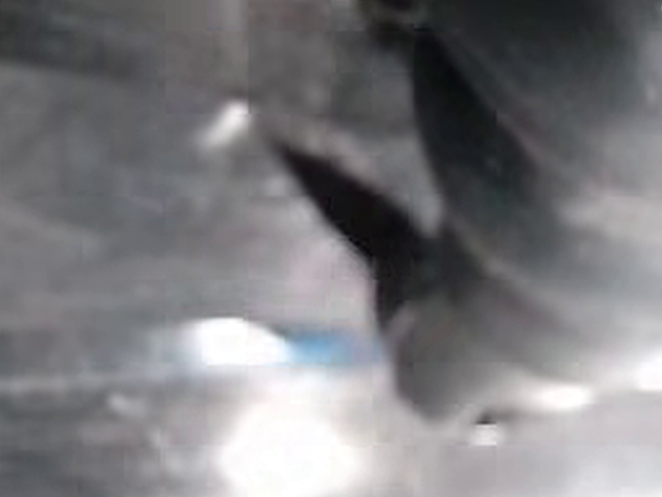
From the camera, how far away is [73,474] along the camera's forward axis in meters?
0.129

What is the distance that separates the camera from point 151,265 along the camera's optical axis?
0.382ft

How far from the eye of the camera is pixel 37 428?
125 mm

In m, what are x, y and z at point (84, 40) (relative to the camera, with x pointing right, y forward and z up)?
(-0.031, 0.102, 0.025)

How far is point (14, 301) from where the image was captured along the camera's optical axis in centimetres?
11.2

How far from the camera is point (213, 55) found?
0.103m

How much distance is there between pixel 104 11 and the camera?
101mm

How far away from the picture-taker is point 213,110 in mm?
106

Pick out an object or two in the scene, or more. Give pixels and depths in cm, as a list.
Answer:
- glossy housing (24,474): 12.8 cm

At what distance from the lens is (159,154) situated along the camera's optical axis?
109 millimetres
